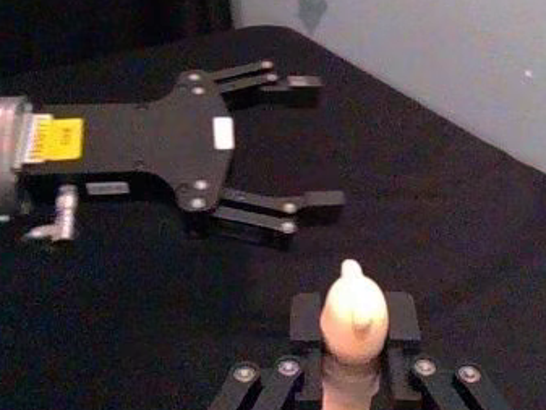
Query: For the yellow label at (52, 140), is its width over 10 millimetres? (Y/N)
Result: Y
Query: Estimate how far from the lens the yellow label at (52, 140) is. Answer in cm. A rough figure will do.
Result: 30
